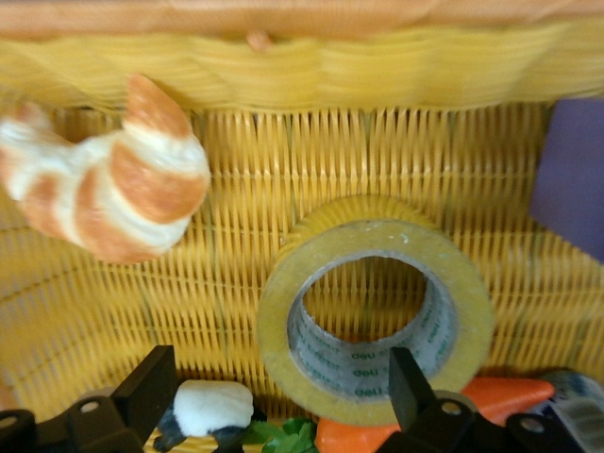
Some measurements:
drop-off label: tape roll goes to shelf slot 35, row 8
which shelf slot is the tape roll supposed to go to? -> shelf slot 35
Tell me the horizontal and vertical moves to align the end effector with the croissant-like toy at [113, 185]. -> 7.3cm left and 8.2cm up.
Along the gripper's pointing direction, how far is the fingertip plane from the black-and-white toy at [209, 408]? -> Roughly 5.3cm.
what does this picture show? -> it's a view from a gripper into a yellow wicker basket holding a mix of small items, like a roll of tape and some toys.
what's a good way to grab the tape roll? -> put one finger through the hole and pinch the side of the ring.
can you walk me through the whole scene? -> the camera is looking into a yellow woven basket with a few things inside, including a roll of tape, a croissant-like item, a toy carrot and a small black-and-white toy. there's also a purple object at the right edge. two black gripper fingers poke in from the bottom.
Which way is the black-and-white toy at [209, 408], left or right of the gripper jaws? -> I'm going with left.
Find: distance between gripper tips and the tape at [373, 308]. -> 8.2cm from the fingertips.
